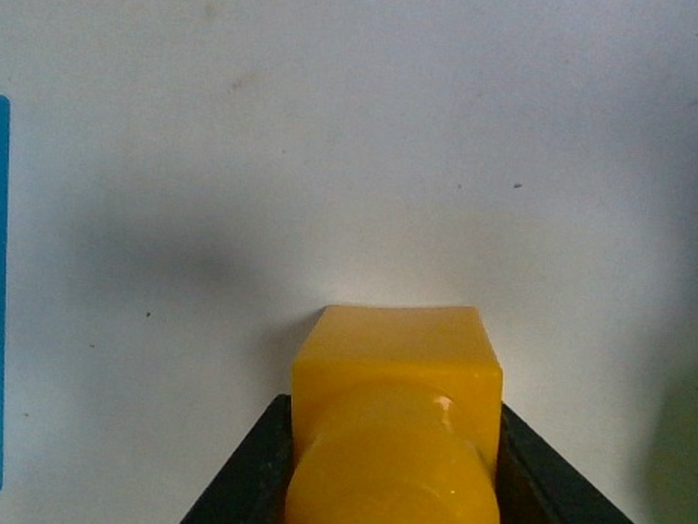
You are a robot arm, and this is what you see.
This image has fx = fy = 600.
> Checking: how far is pixel (x=89, y=168) from my camera right now? Answer in cm. Tell me briefly.
The depth is 12.9 centimetres.
> Is the yellow block nearer the camera than pixel (x=416, y=265) is? (Y/N)
Y.
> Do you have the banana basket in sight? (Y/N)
N.
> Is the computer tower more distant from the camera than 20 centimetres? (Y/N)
I don't see any computer tower in this image.
> How far does the camera sit from pixel (x=207, y=277)? Answer in cm. Tell me briefly.
Its depth is about 12.9 centimetres.
